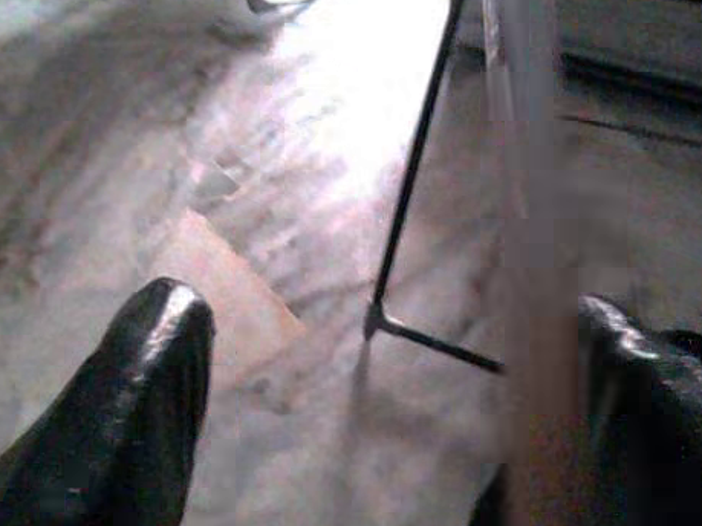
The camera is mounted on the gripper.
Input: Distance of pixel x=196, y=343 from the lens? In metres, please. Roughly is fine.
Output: approx. 0.09 metres
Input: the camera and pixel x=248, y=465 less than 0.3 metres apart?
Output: no
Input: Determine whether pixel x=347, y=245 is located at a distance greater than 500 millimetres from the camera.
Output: yes
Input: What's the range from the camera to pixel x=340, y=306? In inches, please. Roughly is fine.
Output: approx. 37 inches
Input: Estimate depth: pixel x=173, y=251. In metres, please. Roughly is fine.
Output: approx. 1.00 metres
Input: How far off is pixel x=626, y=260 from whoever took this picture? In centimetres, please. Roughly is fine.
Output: approx. 102 centimetres
